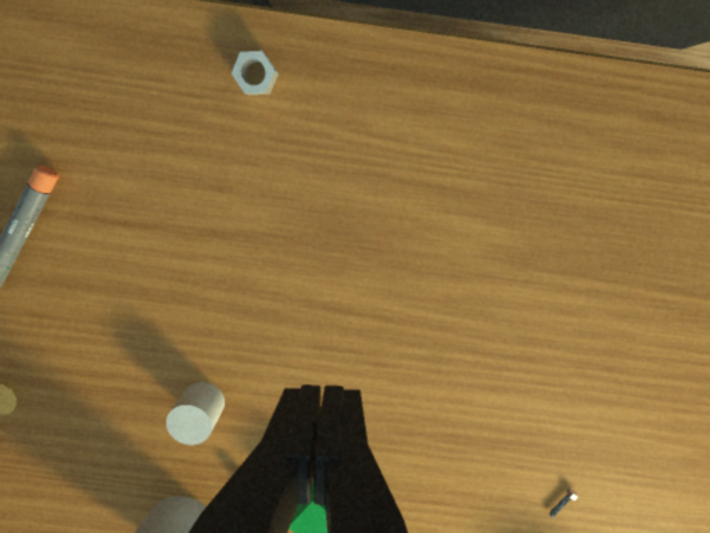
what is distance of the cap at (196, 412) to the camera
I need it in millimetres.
262 millimetres.
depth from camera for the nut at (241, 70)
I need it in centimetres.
22.8 centimetres.
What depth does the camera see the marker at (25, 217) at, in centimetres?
24.8 centimetres.
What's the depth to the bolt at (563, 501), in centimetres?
30.1 centimetres.
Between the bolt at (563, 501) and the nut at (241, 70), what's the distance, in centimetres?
33.2 centimetres.
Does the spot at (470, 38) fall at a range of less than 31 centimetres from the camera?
Yes.
